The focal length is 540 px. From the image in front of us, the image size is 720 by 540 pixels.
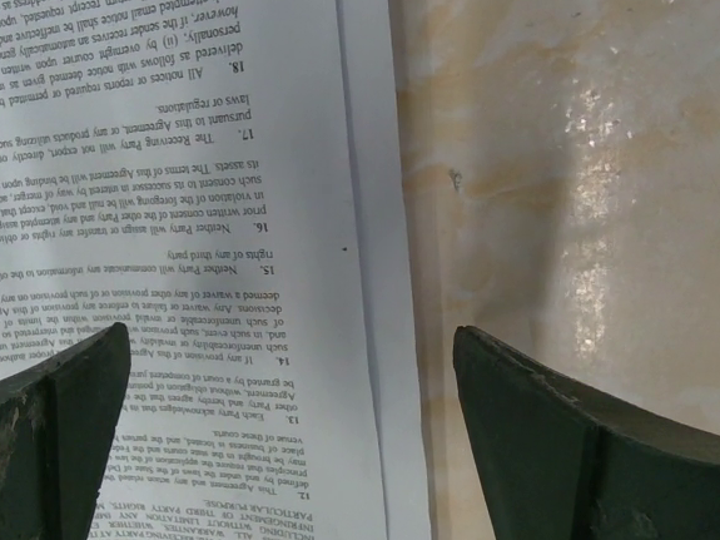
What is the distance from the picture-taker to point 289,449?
181 millimetres

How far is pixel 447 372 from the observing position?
164 millimetres

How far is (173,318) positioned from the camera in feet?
0.57

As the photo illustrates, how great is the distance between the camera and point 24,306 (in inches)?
7.09

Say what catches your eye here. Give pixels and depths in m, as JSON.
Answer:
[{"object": "speckled beige desk", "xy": [625, 148], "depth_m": 0.138}]

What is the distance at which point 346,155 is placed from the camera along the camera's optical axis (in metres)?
0.15

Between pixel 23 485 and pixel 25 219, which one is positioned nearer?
pixel 23 485

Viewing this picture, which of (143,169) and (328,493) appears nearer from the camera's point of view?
(143,169)

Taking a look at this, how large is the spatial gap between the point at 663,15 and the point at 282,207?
0.10 metres

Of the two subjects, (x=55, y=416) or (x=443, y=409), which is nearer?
(x=55, y=416)

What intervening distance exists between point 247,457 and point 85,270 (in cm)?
8.5

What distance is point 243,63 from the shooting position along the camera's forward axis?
0.473ft

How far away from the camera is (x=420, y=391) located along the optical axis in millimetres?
167

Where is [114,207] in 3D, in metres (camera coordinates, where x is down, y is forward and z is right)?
(-0.020, 0.164, -0.078)

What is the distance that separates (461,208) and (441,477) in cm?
8.7

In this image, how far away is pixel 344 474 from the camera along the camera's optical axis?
18.0 centimetres

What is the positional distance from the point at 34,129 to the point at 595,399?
16.9 cm

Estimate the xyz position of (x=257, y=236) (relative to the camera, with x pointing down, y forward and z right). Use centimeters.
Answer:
(-1.0, 15.9, -3.1)
